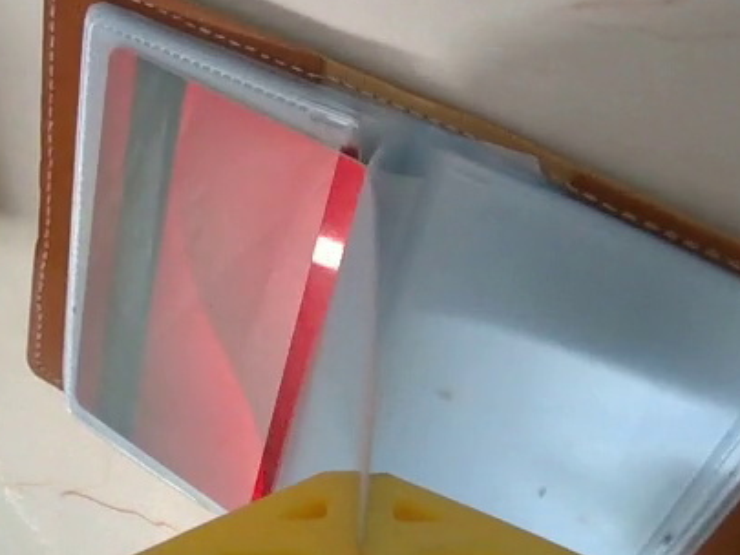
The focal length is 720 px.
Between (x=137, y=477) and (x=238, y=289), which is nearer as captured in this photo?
(x=238, y=289)

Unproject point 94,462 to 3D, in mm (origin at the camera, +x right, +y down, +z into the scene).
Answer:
(-76, 51, 197)

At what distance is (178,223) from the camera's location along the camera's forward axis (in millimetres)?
139

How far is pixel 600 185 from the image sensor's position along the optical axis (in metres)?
0.108

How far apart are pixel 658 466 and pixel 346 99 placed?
0.079 m

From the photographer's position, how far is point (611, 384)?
0.384 ft

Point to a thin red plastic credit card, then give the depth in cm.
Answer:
(238,271), 13.7 cm

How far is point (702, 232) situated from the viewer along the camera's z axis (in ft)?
0.343

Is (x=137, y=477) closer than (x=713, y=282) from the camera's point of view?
No

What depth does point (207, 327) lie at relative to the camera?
0.146 m

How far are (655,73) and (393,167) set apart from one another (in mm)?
41

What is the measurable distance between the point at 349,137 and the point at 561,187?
0.034 meters

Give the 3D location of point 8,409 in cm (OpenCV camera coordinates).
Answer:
(-10.4, 3.8, 20.5)

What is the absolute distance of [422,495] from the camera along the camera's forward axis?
8.3cm

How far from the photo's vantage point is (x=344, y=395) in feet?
0.453

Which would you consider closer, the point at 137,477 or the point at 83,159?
the point at 83,159

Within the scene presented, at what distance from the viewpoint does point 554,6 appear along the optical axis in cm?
10.2

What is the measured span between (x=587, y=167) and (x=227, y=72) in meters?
0.062
